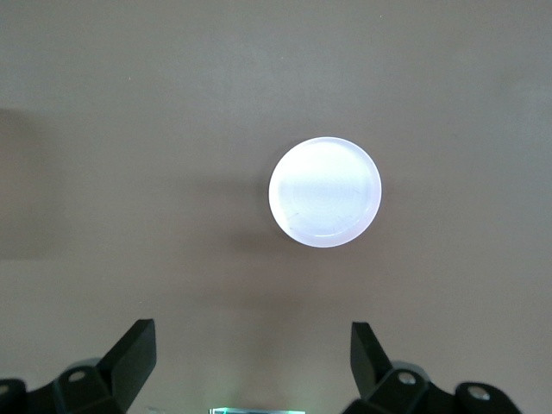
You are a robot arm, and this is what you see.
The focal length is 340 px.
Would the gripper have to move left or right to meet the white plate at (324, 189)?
Right.
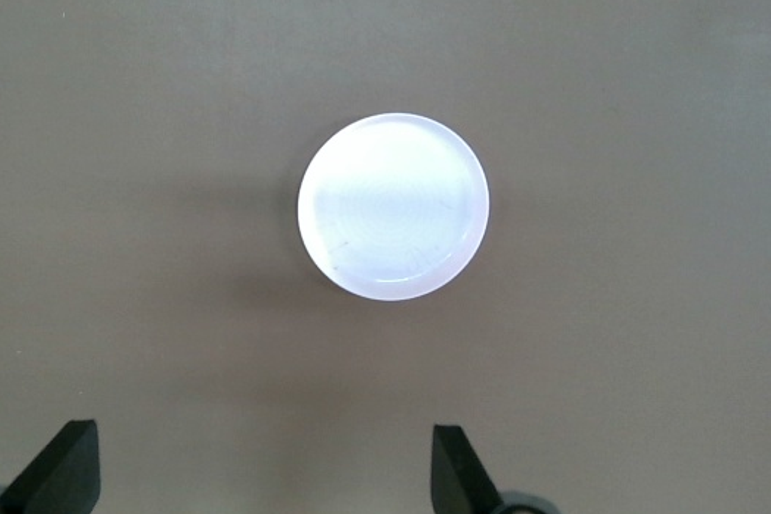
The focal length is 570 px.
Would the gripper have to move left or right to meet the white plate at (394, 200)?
Right.
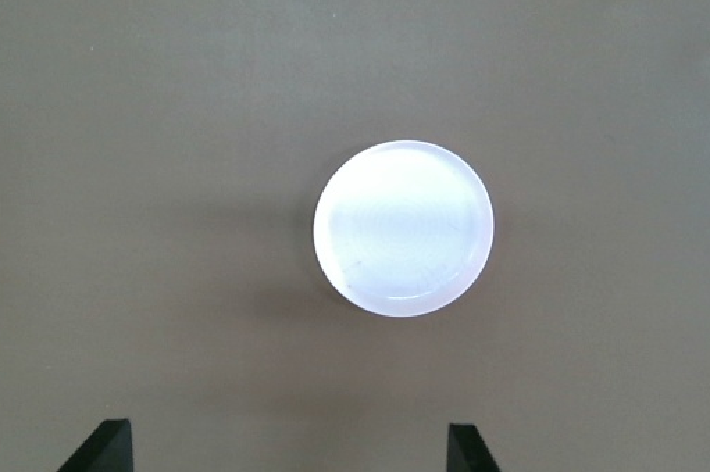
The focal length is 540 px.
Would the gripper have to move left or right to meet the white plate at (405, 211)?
Right.
